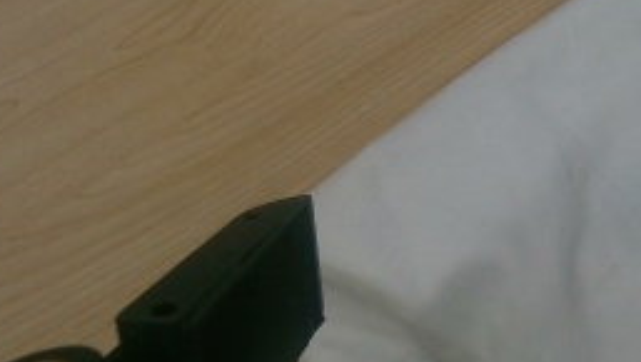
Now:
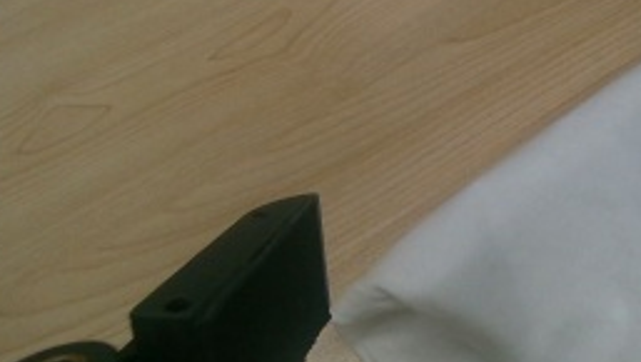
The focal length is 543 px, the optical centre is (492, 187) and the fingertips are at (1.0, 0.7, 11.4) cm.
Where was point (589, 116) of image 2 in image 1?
[481, 74]
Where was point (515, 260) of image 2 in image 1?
[404, 216]
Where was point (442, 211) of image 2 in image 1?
[335, 174]
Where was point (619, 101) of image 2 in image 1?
[512, 58]
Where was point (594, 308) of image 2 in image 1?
[485, 257]
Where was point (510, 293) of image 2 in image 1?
[404, 248]
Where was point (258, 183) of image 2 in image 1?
[167, 164]
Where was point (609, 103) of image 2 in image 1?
[502, 61]
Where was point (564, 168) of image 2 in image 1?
[456, 126]
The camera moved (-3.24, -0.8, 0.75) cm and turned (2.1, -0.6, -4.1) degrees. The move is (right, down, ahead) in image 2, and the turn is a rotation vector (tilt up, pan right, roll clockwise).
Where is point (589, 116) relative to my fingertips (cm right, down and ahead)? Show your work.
Match in image 1: (481, 74)
Lens distortion: small
With the camera's turn undone = (481, 74) rotated by (-2.1, 0.6, 4.1) degrees = (494, 94)
Parallax in x = 494 - 589 = -95 px
Pixels from centre = 494 - 492 = 2 px
Depth = (focal length * move right - pixels from centre * move ahead) / parallax = (543 * (-3.24) - 2 * 0.75) / (-95) = (-1759.32 - 1.5) / (-95) = -1760.82 / (-95) = 18.5 cm
Right of the camera = (x - centre x) * depth / focal length = (589 - 492) * 18.5 / 543 = 3.3 cm
Down from the camera = (y - centre y) * depth / focal length = (116 - 187) * 18.5 / 543 = -2.4 cm
Offset = (right, down, depth) - fingertips = (3.3, -2.4, 18.5) - (1.0, 0.7, 11.4) = (2.3, -3.1, 7.1) cm
Between the fingers? no
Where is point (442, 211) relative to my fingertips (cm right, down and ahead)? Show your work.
Match in image 1: (335, 174)
Lens distortion: small
With the camera's turn undone = (335, 174) rotated by (-2.1, 0.6, 4.1) degrees = (342, 183)
Parallax in x = 342 - 442 = -100 px
Pixels from centre = 342 - 492 = -150 px
Depth = (focal length * move right - pixels from centre * move ahead) / parallax = (543 * (-3.24) - (-150) * 0.75) / (-100) = (-1759.32 - (-112.5)) / (-100) = -1646.82 / (-100) = 16.5 cm
Right of the camera = (x - centre x) * depth / focal length = (442 - 492) * 16.5 / 543 = -1.5 cm
Down from the camera = (y - centre y) * depth / focal length = (211 - 187) * 16.5 / 543 = 0.7 cm
Offset = (right, down, depth) - fingertips = (-1.5, 0.7, 16.5) - (1.0, 0.7, 11.4) = (-2.5, 0.0, 5.1) cm
Between the fingers? no
